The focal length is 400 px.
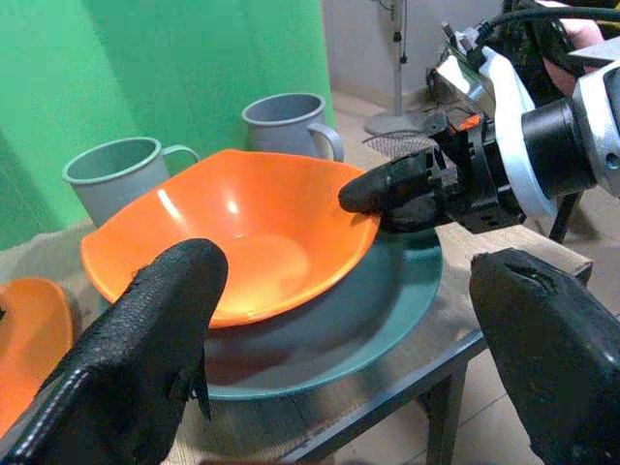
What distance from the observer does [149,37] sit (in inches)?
14.37

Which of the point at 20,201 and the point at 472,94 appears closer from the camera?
the point at 472,94

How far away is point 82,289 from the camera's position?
0.31 meters

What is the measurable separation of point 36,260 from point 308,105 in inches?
11.95

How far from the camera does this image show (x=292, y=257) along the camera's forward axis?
0.959 feet

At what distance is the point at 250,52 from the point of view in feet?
1.36

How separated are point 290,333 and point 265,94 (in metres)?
0.30

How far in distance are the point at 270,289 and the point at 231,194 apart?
97 mm

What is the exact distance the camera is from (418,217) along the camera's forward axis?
23.1cm

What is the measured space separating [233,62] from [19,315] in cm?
30.2

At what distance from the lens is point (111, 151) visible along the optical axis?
357mm

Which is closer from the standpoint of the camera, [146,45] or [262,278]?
[262,278]

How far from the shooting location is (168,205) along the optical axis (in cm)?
29.9

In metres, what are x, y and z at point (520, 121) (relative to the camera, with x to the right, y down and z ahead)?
(0.097, -0.052, 0.181)

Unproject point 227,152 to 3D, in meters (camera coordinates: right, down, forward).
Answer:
(-0.072, -0.068, 0.327)

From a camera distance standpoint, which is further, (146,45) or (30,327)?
(146,45)

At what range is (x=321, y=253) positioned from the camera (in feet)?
0.90

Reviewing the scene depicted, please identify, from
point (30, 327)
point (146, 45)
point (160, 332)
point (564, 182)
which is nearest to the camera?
point (160, 332)

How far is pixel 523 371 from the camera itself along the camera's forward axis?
7.7cm

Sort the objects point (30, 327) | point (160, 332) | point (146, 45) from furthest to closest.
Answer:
point (146, 45)
point (30, 327)
point (160, 332)

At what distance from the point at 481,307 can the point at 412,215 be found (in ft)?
0.46

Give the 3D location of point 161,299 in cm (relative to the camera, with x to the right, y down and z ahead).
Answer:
(-2.6, 1.1, 6.7)

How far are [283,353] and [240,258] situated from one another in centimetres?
10.3
